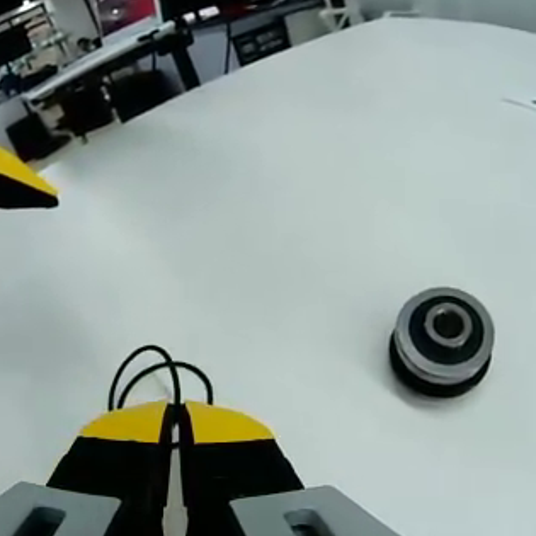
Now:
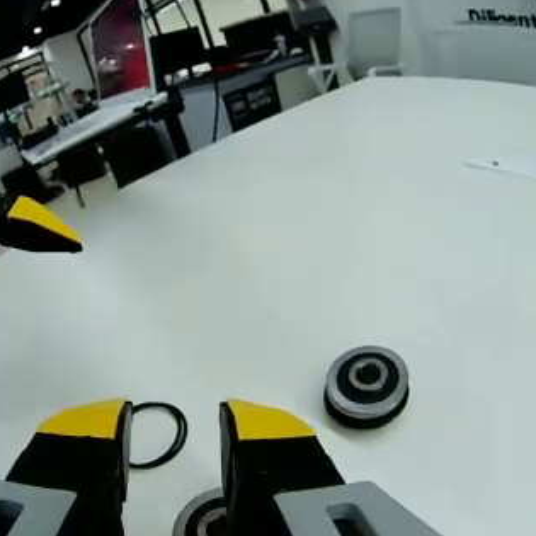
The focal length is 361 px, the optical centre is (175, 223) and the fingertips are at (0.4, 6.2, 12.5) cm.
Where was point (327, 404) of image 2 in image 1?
[396, 364]
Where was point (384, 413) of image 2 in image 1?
[467, 378]
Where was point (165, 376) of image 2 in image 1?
[186, 331]
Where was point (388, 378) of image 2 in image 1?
[472, 331]
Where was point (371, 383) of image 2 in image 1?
[453, 337]
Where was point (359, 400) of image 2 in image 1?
[438, 359]
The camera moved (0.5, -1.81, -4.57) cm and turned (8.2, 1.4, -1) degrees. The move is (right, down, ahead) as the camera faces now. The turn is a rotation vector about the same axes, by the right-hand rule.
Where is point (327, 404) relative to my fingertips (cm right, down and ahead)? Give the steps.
In image 1: (396, 364)
Lens distortion: too large to triangulate
Depth by eye ≈ 14.9 cm
Right of the camera ≈ 7.4 cm
Down from the camera ≈ 8.8 cm
From the fingertips = (right, down, depth) - fingertips = (7.4, 8.8, 14.9) - (0.4, 6.2, 12.5) = (7.0, 2.6, 2.4) cm
Between the fingers? no
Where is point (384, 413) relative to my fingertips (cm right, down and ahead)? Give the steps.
In image 1: (467, 378)
Lens distortion: too large to triangulate
Depth by eye ≈ 12.4 cm
Right of the camera ≈ 9.3 cm
Down from the camera ≈ 8.4 cm
From the fingertips = (right, down, depth) - fingertips = (9.3, 8.4, 12.4) - (0.4, 6.2, 12.5) = (8.9, 2.2, -0.1) cm
Between the fingers? no
